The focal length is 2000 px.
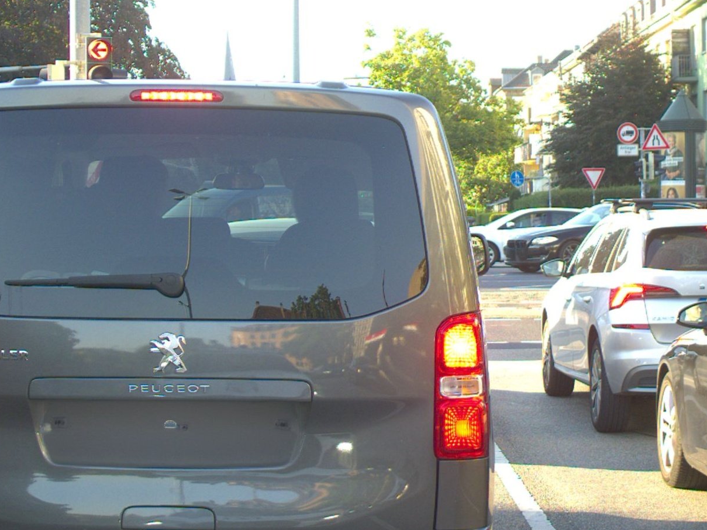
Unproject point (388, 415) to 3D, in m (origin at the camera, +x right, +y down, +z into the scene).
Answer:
(0.10, 0.41, 5.53)

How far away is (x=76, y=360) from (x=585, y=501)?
5609 millimetres

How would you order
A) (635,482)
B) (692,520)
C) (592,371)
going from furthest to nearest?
(592,371) → (635,482) → (692,520)

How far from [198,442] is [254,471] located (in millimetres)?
189

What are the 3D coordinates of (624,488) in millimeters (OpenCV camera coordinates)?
(1494, 1228, 11099)

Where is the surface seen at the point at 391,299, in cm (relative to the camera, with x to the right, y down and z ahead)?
(11, 10, 563)

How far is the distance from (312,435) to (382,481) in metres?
0.23

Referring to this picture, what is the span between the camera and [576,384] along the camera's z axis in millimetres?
16214

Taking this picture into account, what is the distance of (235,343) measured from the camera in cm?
550

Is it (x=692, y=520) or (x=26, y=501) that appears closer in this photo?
(x=26, y=501)

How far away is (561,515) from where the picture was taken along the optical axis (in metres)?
10.2

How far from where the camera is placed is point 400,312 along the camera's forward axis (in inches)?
216

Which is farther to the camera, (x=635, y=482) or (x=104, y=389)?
(x=635, y=482)

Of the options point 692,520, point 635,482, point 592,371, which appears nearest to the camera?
point 692,520

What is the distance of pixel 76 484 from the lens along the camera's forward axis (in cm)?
552

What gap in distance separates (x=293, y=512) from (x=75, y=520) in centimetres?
60

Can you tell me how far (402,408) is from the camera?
5.55 metres

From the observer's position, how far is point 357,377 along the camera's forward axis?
18.1 feet

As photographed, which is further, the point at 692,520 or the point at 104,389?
the point at 692,520

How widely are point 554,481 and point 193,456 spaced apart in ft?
20.2

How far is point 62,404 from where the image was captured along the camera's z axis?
5484mm

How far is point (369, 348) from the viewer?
17.9ft

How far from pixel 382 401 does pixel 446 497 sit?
12.7 inches
